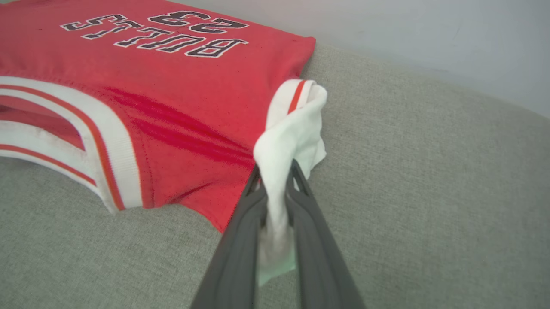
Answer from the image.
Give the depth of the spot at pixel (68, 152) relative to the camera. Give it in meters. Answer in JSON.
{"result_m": 0.117}
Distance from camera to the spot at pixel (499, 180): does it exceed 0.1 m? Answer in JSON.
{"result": true}
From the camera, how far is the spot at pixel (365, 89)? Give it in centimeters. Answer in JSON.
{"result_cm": 22.6}
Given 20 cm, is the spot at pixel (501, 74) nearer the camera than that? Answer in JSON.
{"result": false}
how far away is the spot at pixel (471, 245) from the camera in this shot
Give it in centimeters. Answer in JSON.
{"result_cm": 16.1}
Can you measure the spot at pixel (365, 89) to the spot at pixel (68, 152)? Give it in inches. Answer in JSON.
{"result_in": 10.0}
